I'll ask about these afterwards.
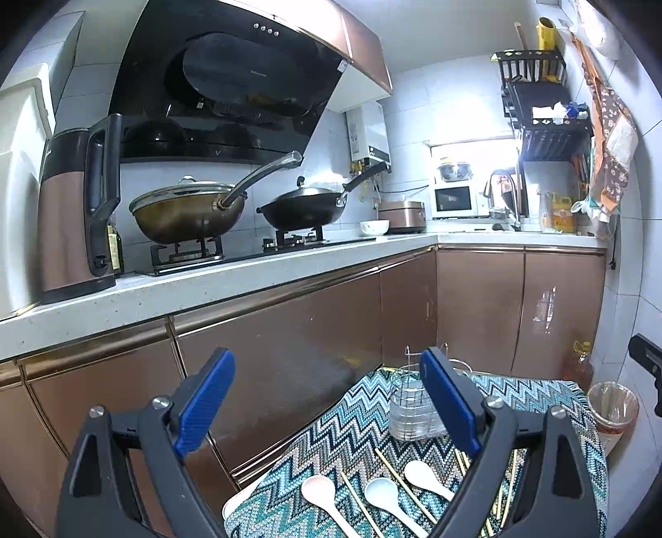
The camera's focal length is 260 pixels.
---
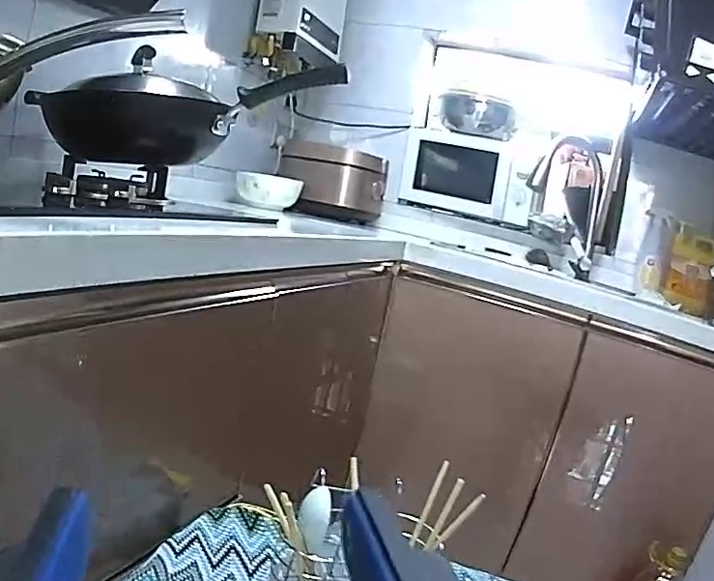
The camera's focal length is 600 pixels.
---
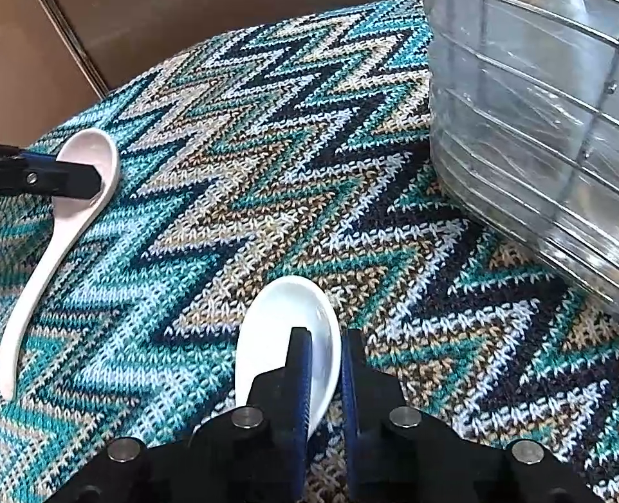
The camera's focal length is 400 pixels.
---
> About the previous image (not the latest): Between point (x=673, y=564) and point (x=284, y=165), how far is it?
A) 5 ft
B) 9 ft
A
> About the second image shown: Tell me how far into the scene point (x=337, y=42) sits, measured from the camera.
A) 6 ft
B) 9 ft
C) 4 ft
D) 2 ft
A
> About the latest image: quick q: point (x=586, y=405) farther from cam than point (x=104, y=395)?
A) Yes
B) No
B
